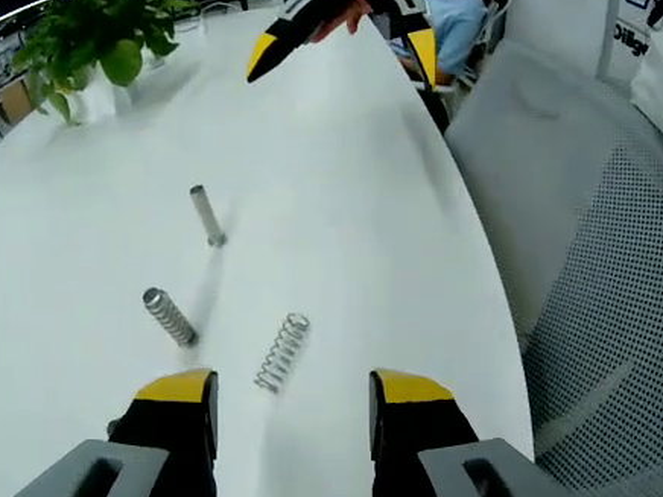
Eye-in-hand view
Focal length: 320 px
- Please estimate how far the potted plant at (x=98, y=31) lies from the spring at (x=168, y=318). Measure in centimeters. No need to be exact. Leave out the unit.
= 51
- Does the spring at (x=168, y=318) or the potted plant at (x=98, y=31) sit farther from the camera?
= potted plant
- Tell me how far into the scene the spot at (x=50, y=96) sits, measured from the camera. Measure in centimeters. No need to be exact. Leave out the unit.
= 39
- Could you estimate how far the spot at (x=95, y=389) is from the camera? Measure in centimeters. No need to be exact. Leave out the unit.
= 17
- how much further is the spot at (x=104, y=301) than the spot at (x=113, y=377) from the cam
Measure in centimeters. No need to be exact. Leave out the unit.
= 4
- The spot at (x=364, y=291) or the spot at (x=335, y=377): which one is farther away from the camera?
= spot at (x=364, y=291)
